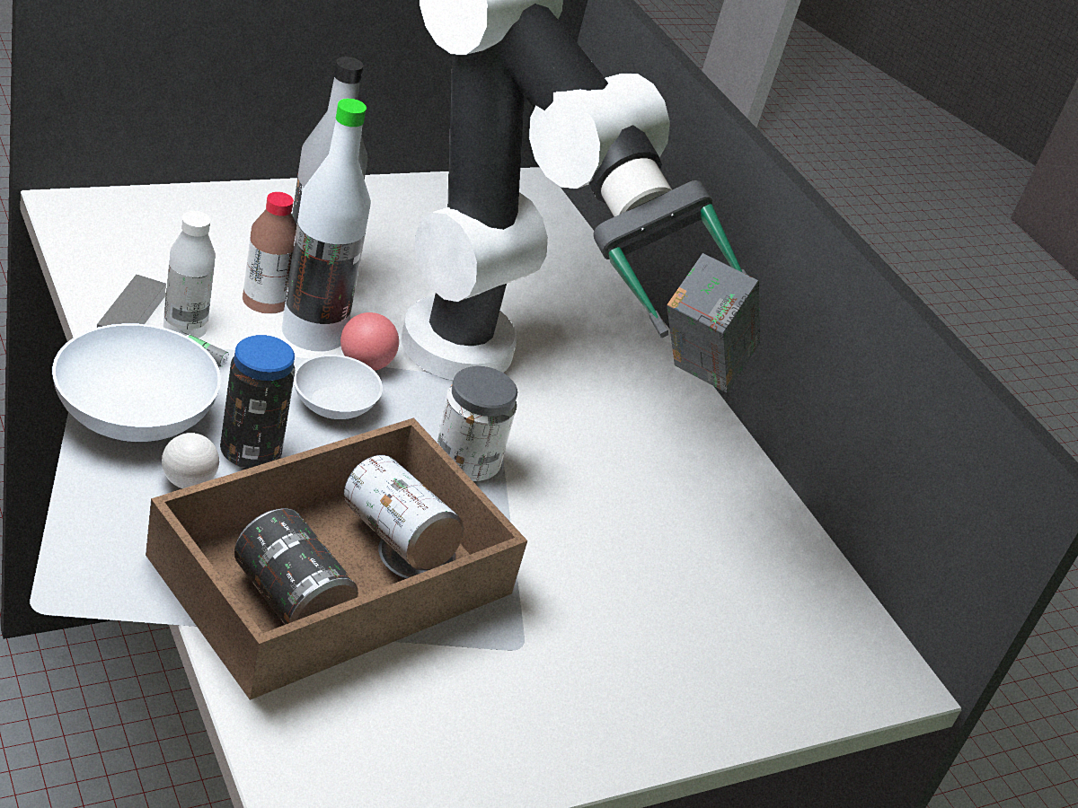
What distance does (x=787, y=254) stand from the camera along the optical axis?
1.785 m

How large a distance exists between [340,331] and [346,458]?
10.17 inches

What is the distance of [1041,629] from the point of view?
117.68 inches

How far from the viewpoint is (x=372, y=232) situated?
80.45 inches

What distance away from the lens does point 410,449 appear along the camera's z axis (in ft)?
5.432

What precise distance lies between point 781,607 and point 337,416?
20.32 inches

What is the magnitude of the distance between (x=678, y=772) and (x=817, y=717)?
0.174 metres

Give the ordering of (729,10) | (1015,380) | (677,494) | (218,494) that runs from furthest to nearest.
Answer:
(729,10) > (1015,380) > (677,494) > (218,494)

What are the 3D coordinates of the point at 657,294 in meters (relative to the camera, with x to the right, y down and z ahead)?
(0.152, -0.141, 2.040)

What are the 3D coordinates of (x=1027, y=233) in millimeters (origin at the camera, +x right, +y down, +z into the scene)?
(1302, -454, 4224)

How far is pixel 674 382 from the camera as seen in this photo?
1.934 metres

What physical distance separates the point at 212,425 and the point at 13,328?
524mm

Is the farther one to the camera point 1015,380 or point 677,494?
point 1015,380

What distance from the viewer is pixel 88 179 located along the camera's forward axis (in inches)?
77.62

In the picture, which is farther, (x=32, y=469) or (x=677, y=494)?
(x=32, y=469)

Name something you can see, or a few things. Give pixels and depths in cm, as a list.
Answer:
- bottle (270, 256): 180.9 cm
- jar (478, 420): 165.0 cm

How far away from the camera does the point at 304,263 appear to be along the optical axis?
5.768 ft

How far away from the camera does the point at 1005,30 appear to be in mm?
4502
